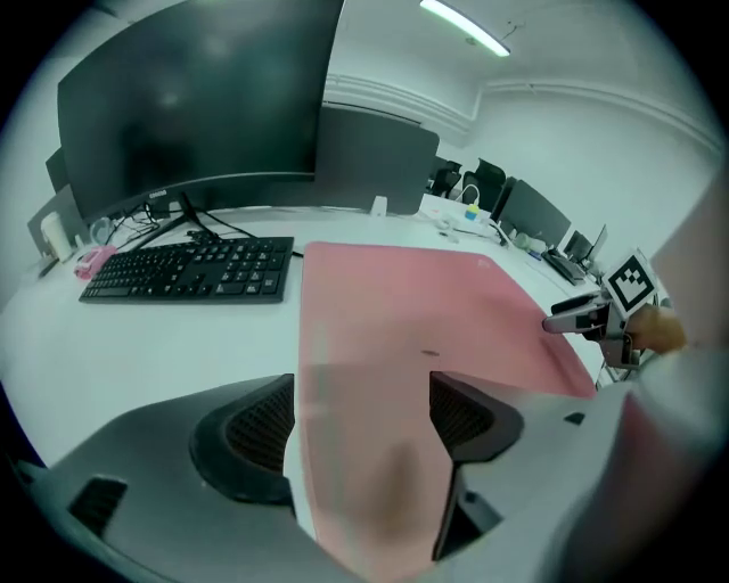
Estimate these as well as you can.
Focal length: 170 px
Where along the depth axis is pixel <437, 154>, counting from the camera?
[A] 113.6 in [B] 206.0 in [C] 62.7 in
[A]
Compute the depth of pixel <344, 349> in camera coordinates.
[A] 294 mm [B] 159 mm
[B]
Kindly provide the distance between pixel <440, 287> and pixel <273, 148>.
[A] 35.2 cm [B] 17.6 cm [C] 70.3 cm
[A]
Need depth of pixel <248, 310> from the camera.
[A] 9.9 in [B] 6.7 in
[B]
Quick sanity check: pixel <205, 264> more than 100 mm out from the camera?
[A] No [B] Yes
[B]
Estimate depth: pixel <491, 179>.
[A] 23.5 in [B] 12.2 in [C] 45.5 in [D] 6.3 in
[C]
